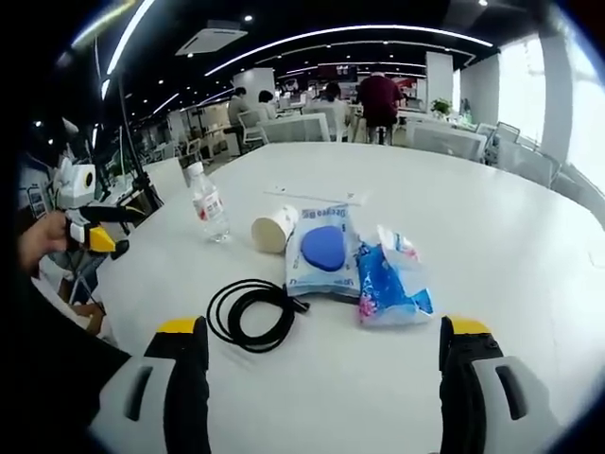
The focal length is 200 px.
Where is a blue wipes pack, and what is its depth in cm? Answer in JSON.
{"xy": [322, 246], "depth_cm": 34.9}
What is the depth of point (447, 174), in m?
0.617
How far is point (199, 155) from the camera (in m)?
3.946
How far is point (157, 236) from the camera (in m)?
0.465
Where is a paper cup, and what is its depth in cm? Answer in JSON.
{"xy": [271, 231], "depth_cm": 34.8}
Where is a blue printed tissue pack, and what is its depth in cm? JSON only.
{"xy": [395, 298], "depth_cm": 21.8}
